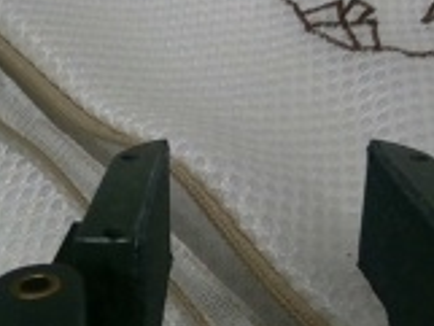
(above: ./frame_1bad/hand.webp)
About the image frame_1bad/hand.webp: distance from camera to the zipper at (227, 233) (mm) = 121
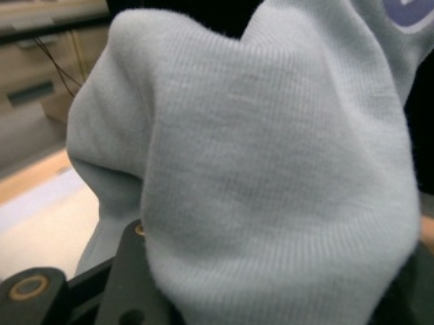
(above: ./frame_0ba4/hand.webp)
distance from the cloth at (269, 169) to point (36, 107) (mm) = 2437
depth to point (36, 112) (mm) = 2033
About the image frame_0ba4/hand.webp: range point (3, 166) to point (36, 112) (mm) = 621
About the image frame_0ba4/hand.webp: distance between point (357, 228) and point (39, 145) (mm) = 1957
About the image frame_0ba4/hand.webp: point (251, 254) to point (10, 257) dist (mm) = 414
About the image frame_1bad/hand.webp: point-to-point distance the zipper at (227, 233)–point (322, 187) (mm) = 24
